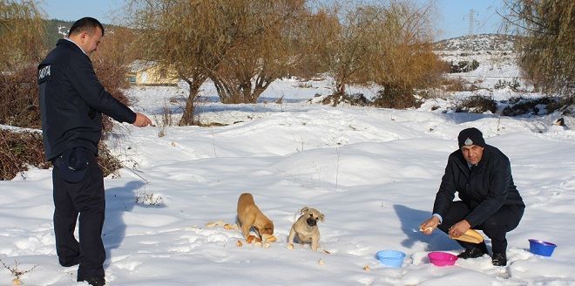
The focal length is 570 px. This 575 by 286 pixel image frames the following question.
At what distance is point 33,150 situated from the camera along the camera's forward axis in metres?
8.05

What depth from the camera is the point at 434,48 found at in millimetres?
27688

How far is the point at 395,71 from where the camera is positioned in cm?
2502

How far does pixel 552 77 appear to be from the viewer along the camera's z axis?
1617 cm

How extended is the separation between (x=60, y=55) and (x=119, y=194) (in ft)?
11.6

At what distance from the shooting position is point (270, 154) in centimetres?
1156

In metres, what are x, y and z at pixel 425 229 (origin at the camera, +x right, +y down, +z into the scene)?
(1.12, 0.71, 4.62)

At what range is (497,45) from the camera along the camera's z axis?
1877cm

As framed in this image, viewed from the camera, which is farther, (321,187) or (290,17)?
(290,17)

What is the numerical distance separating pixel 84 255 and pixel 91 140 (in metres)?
0.79

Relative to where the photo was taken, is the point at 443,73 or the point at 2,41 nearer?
the point at 2,41

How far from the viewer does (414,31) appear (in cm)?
2681

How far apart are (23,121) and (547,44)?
1343 cm

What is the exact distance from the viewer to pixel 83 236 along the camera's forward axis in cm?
386

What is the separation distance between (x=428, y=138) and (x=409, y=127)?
2569 millimetres

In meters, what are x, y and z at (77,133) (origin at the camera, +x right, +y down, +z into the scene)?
(-1.41, -0.06, 3.82)

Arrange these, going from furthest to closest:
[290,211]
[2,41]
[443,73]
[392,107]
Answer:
[443,73]
[392,107]
[2,41]
[290,211]

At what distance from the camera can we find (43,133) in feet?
12.8

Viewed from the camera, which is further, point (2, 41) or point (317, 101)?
point (317, 101)

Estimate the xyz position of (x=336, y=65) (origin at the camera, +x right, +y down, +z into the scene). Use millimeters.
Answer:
(2178, -3411, 25156)

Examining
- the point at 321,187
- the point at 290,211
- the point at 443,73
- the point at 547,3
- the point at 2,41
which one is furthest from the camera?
the point at 443,73

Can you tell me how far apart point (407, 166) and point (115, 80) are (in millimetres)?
7015

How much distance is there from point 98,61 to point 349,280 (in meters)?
10.6
